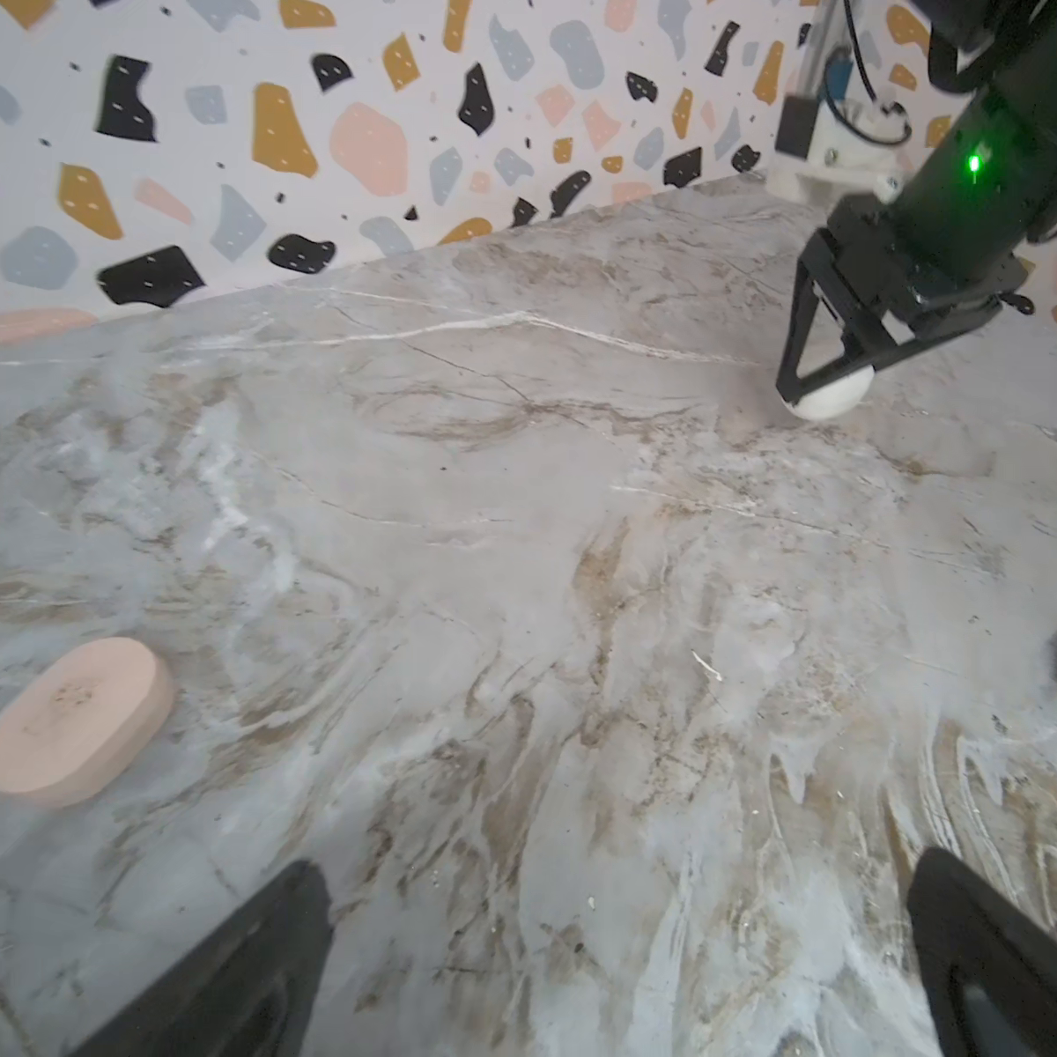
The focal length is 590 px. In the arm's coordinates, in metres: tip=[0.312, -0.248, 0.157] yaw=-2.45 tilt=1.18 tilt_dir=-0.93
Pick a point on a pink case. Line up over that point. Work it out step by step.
Pink case: pixel (74, 719)
Where the gripper would land: (561, 1010)
Offset right in the image ≈ -0.181 m
Offset up in the image ≈ 0.078 m
Image right, in the arm's axes = (cos(yaw), sin(yaw)) = (cos(-2.45), sin(-2.45)) = (-0.770, -0.638)
Image up, in the arm's axes = (-sin(yaw), cos(yaw)) = (0.638, -0.770)
Move = offset right × image right + offset up × image up = -0.181 × (-0.770, -0.638) + 0.078 × (0.638, -0.770) = (0.189, 0.055) m
New position = tip + move = (0.312, -0.248) + (0.189, 0.055) = (0.501, -0.193) m
Distance to move = √(0.189² + 0.055²) = 0.197 m
Lined up before moving (within 0.02 m)? 0.197 ≥ 0.02, so no
